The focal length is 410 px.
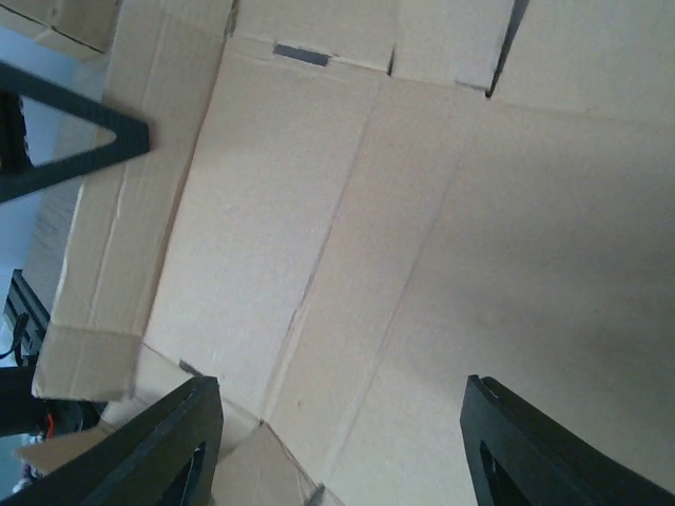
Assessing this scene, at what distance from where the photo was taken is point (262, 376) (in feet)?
0.675

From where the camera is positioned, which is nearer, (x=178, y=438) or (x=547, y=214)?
(x=178, y=438)

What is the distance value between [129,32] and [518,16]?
0.186 metres

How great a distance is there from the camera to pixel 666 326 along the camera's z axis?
0.367 feet

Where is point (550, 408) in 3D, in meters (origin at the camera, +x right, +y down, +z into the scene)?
(0.067, 0.049, 0.127)

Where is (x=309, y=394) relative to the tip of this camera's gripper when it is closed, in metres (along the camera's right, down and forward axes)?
(-0.013, 0.030, 0.091)

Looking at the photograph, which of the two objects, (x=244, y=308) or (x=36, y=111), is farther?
(x=36, y=111)

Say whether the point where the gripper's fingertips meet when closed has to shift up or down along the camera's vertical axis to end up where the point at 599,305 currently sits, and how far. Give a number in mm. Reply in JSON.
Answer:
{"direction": "up", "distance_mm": 19}

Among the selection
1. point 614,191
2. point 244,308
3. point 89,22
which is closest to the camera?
point 614,191

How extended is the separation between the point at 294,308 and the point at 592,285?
0.407ft

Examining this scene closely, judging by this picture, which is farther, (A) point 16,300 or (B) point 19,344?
(A) point 16,300

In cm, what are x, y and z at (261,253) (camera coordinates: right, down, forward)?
(-3.8, 0.0, 21.1)

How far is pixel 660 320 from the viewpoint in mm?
113

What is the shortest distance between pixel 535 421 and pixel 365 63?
173 mm

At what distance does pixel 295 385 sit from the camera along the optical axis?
0.633 ft

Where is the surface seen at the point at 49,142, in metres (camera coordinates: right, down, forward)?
(-0.423, -0.163, 0.601)

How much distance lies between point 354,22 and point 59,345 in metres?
0.234

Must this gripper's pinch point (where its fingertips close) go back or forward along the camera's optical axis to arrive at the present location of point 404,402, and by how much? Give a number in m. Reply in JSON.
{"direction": "forward", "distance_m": 0.060}

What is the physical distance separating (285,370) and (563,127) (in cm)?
15.4

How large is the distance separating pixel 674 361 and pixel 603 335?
1.7 centimetres

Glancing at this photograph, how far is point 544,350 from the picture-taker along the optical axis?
0.130 meters

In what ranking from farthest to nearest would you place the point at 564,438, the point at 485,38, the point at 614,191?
1. the point at 485,38
2. the point at 614,191
3. the point at 564,438

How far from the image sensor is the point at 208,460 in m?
0.091

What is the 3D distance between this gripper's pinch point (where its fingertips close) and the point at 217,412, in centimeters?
3.0

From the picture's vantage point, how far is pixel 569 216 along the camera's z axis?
0.432ft

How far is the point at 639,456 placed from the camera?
11.2cm

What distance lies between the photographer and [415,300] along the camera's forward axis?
0.158m
